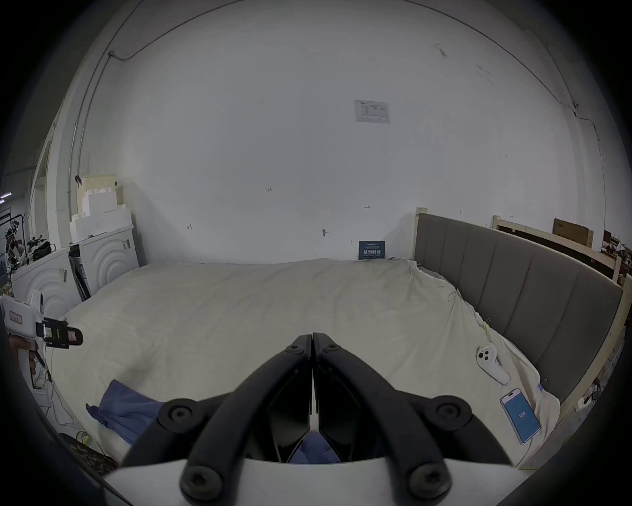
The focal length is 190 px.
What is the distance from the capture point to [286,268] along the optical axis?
1.042 metres

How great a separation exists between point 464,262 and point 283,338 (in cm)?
72.2

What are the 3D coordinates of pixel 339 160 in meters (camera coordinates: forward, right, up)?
(1.055, 0.143, 0.560)

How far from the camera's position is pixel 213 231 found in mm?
1190

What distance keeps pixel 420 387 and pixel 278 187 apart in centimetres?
116.2

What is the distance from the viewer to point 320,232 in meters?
1.180

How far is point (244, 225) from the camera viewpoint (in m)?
1.176

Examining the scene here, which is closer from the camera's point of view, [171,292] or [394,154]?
[171,292]

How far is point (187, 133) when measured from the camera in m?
0.989

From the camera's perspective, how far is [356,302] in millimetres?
681

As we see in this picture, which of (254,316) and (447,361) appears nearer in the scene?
(447,361)

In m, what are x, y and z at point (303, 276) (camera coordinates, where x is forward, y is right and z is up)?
(0.939, -0.065, -0.120)

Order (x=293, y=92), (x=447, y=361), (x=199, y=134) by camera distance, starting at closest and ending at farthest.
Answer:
(x=447, y=361)
(x=293, y=92)
(x=199, y=134)

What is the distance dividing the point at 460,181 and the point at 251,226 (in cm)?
151.0

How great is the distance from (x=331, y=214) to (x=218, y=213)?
0.765m

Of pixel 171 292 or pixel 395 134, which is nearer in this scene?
pixel 171 292

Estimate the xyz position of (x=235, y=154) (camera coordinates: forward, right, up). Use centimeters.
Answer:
(104.8, -52.3, 64.0)

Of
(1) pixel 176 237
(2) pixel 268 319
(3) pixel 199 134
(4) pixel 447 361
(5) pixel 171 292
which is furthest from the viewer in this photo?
(1) pixel 176 237

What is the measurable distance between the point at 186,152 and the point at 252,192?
0.644 m

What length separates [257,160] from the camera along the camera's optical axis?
1060mm

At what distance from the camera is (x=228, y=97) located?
920 mm

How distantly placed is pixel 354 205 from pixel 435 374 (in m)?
0.989

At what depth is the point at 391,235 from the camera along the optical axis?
3.848 feet
